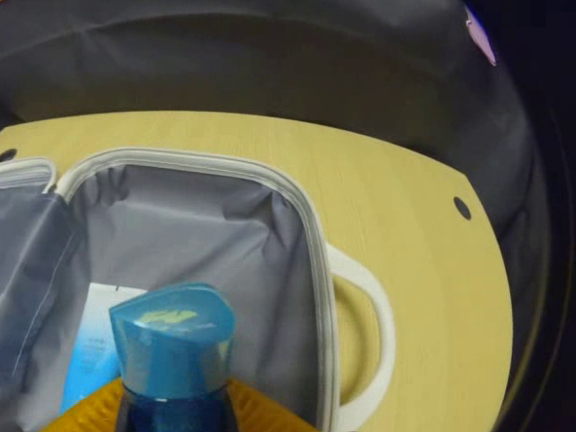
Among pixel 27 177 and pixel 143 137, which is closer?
pixel 27 177

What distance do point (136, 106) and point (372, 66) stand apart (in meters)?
0.445

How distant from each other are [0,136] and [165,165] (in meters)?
0.433

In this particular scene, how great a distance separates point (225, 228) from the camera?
0.961 feet

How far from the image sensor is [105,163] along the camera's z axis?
24.5 cm

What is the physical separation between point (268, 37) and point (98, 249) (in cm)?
48.7

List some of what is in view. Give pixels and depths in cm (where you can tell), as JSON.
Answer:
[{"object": "blue bottle", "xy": [173, 373], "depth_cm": 8.4}, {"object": "flat blue-and-white packet", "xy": [93, 343]}, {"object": "open suitcase", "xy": [319, 275]}]

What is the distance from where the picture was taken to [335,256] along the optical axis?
0.274 metres

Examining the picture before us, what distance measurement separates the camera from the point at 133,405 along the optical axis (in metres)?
0.086

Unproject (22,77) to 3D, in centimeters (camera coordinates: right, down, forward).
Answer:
(-38.5, -29.2, 34.5)

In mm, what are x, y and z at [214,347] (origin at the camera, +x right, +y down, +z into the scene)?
(-20, 45, 88)

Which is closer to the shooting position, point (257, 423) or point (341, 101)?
point (257, 423)

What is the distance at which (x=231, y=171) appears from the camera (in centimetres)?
26.2

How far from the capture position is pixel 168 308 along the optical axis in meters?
0.090

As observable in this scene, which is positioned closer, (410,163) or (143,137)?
(143,137)

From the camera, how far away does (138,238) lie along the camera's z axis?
26.9 centimetres

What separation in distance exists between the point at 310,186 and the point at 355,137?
208 millimetres

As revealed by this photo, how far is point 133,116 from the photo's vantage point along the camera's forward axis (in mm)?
482
